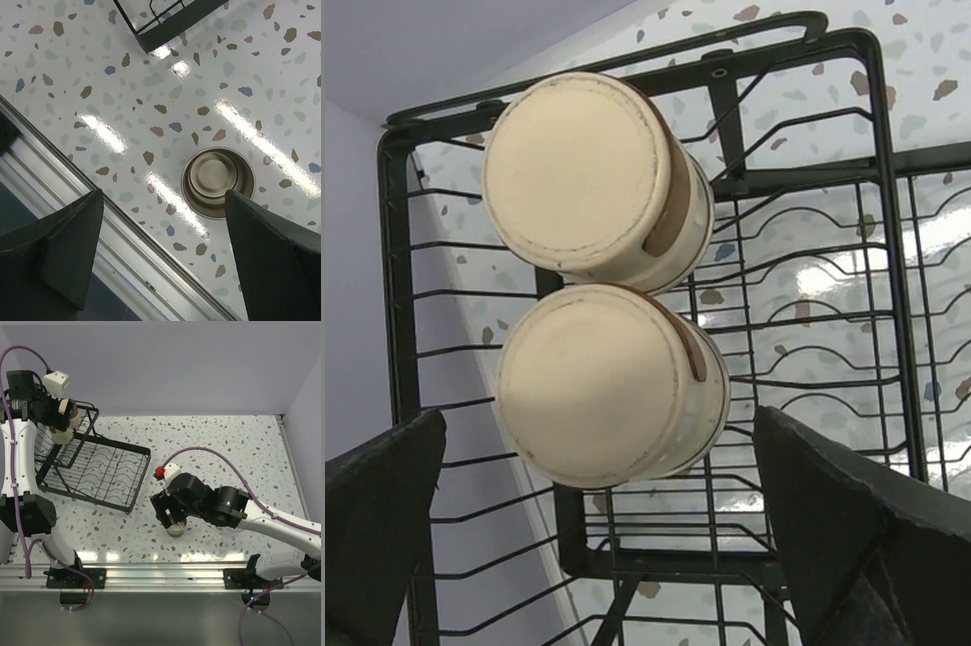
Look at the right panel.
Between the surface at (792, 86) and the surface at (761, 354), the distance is 0.217 metres.
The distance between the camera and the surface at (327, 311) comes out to 0.372 metres.
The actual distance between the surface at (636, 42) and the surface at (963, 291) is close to 0.332 metres.
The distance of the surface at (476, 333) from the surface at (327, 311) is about 0.136 metres.
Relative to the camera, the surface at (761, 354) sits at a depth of 0.415 metres.
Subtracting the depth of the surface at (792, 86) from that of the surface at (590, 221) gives -0.261 metres.
